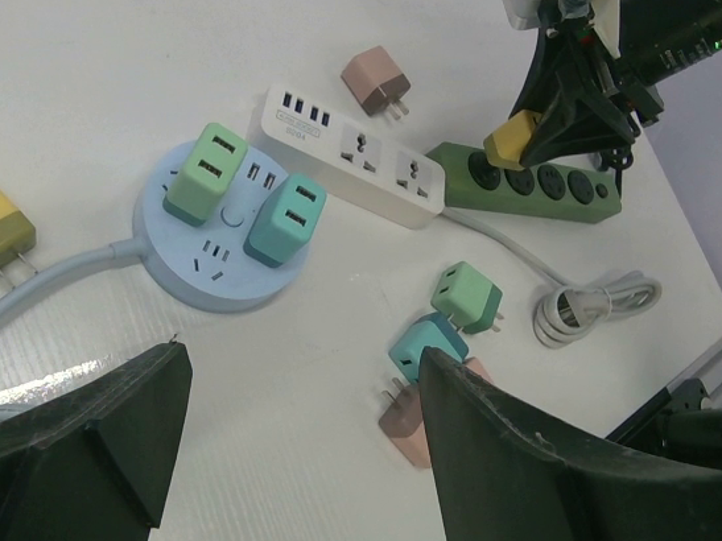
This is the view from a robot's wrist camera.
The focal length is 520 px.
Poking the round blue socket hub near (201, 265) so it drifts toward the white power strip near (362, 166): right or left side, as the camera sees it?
left
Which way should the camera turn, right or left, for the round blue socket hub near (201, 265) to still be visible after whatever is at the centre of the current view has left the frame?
left
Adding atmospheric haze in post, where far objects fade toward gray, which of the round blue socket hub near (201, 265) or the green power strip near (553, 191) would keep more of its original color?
the round blue socket hub
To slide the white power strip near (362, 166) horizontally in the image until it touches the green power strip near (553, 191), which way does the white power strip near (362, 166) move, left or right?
right
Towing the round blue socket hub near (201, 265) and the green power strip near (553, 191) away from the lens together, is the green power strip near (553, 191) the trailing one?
no
